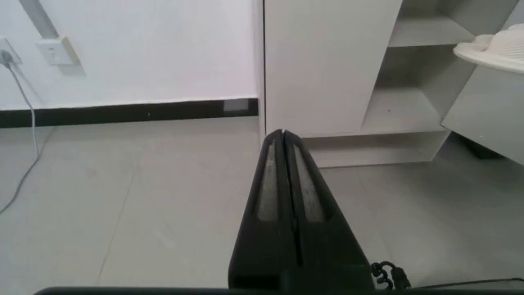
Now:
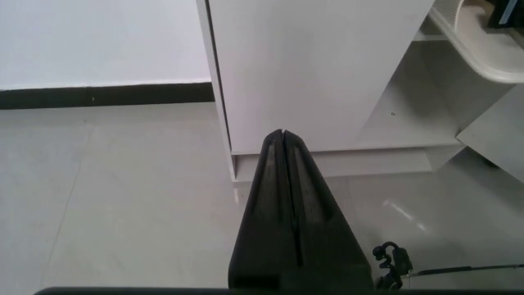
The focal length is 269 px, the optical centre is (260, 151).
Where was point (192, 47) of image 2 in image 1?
[232, 69]
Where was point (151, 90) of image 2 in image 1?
[195, 106]
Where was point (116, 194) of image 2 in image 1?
[170, 182]
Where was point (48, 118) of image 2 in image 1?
[112, 130]
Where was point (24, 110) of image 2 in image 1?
[92, 124]
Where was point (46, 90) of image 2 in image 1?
[114, 107]
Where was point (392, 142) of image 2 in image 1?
[391, 128]
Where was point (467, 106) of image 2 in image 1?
[443, 98]
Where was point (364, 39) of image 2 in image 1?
[362, 40]
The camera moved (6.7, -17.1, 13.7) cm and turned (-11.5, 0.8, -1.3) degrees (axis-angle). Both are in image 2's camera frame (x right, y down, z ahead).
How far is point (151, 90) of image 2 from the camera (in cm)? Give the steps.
Same point in image 1: (195, 106)
Lens distortion: small
With the camera's turn undone = (195, 106) rotated by (11.5, -0.8, 1.3) degrees = (189, 46)
Parallax in y = 46 − 90 = -44 px
Pixels from centre = 46 − 151 = -105 px
Depth = (focal length × move down − pixels from centre × move ahead) ÷ parallax = (269 × (-17.1) − (-105) × 13.7) ÷ (-44) = (-4599.9 − (-1438.5)) ÷ (-44) = -3161.4 ÷ (-44) = 71.9 cm
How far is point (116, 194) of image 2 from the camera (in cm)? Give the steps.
Same point in image 1: (170, 182)
Lens distortion: small
With the camera's turn undone = (170, 182) rotated by (11.5, -0.8, 1.3) degrees = (166, 126)
Parallax in y = 126 − 194 = -68 px
Pixels from centre = 126 − 151 = -25 px
Depth = (focal length × move down − pixels from centre × move ahead) ÷ parallax = (269 × (-17.1) − (-25) × 13.7) ÷ (-68) = (-4599.9 − (-342.5)) ÷ (-68) = -4257.4 ÷ (-68) = 62.6 cm
